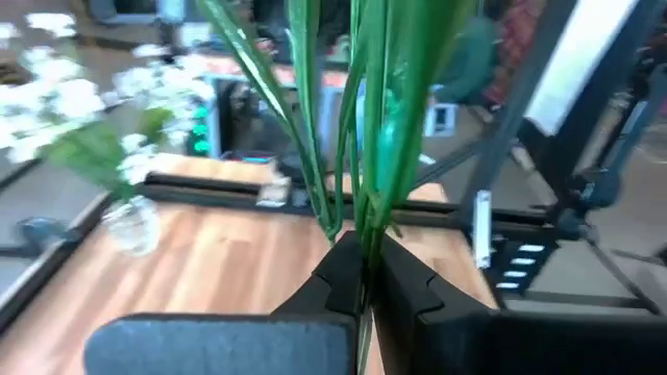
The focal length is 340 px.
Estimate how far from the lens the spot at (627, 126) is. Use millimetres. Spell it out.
Six hundred sixty-five millimetres
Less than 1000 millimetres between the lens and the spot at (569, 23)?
Yes
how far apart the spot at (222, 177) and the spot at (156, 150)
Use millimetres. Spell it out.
Three hundred forty-four millimetres
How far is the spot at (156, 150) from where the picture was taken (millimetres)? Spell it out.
Four hundred forty-nine millimetres
